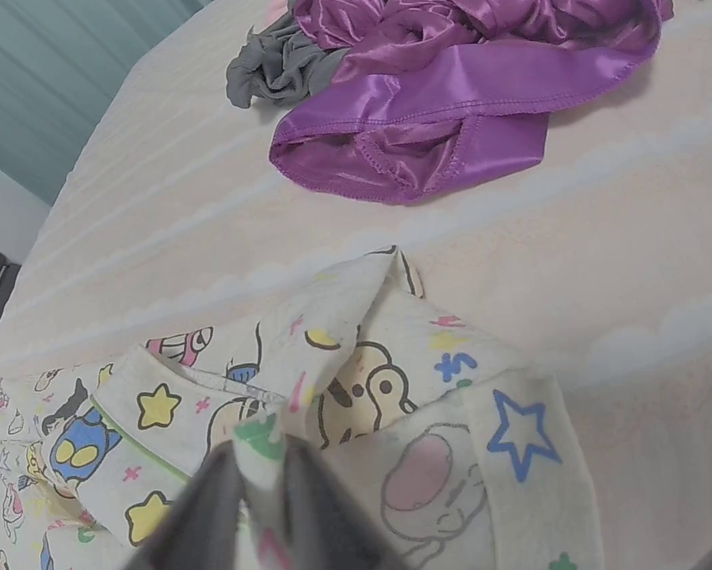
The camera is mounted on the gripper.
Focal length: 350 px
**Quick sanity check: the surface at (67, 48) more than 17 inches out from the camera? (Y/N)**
Y

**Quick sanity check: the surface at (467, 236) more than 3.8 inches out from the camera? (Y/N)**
Y

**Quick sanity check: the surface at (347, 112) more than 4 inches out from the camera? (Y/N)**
Y

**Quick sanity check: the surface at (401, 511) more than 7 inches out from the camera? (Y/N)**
N

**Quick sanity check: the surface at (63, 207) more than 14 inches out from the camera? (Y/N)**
Y

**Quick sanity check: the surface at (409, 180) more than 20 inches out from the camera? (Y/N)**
N

